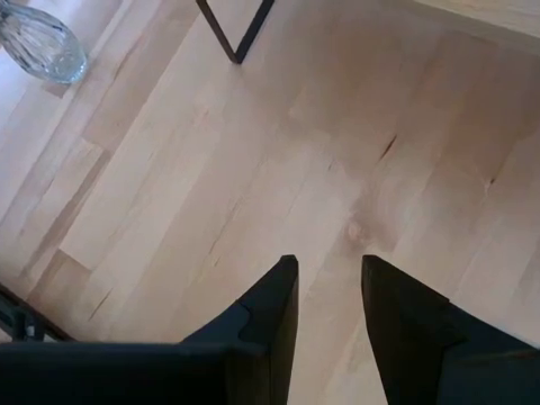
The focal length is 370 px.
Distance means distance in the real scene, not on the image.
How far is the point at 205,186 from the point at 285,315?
0.938 feet

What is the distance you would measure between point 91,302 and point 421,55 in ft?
1.247

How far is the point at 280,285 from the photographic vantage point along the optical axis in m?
0.082

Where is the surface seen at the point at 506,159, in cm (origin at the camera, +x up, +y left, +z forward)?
(3.6, -19.7, 28.9)

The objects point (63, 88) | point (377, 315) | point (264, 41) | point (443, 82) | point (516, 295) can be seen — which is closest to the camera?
point (377, 315)

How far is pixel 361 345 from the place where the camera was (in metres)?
0.287

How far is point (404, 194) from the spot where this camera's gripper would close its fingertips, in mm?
219

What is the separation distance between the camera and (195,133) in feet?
1.182

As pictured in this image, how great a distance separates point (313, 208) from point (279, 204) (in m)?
0.031

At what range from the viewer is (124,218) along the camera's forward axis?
0.359 metres

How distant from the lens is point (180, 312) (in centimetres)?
32.8

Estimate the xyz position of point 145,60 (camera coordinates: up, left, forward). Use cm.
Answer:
(14.9, 12.9, 39.1)

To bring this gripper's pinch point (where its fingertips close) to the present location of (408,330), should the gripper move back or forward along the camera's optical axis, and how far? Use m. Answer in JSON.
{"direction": "back", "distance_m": 0.039}

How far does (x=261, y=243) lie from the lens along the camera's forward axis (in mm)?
323

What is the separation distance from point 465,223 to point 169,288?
0.262 meters

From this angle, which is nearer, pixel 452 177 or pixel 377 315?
pixel 377 315

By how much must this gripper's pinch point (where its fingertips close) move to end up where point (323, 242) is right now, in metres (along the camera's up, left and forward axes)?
(-0.014, -0.029, 0.203)

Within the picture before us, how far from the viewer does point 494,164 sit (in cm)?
29.0

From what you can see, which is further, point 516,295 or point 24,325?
point 24,325

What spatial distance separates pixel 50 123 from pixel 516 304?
47.4 centimetres

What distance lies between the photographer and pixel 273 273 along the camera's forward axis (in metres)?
0.090

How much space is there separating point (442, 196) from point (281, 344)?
0.269m

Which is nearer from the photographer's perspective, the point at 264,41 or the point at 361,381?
the point at 361,381

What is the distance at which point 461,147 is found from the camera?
29.9cm

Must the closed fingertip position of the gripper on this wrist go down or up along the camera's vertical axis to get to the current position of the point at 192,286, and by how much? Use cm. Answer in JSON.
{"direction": "down", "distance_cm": 5.5}

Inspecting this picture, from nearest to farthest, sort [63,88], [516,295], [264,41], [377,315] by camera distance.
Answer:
1. [377,315]
2. [516,295]
3. [264,41]
4. [63,88]

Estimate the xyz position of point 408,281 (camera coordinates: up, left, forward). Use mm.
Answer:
(-19, -33, 84)
